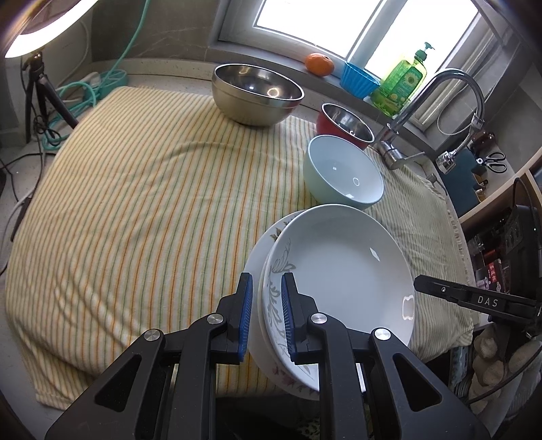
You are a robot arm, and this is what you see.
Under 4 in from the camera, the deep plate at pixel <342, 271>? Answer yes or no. no
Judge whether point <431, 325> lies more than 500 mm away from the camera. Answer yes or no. no
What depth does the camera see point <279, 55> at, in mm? It's 441 mm away.
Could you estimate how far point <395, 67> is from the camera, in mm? Somewhere near 396 mm.
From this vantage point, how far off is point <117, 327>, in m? I'd estimate 0.126 m.
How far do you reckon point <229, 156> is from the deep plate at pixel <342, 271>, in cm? 18.9 cm or so.
